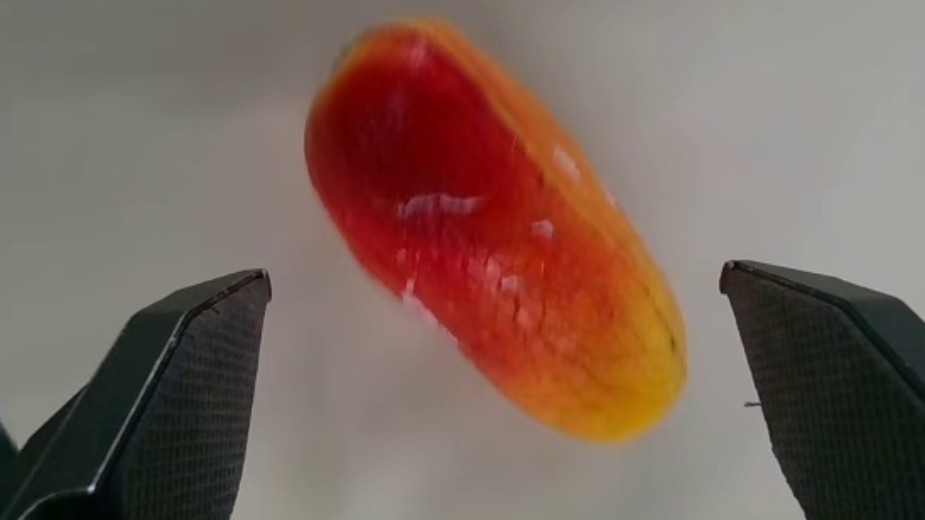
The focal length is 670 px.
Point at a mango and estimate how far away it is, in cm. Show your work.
Position in the image: (495, 297)
Opposite edges: (430, 316), (579, 148)
Size in pixels = sqrt((579 - 430)^2 + (316 - 148)^2) = 225 px
Physical size: about 4.6 cm
Distance from the camera = focal length * physical size / size in pixels = 670 * 4.6 / 225 = 13.7 cm
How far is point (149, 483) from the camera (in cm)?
6.2
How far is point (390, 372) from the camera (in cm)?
14.9
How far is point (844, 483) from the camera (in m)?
0.074
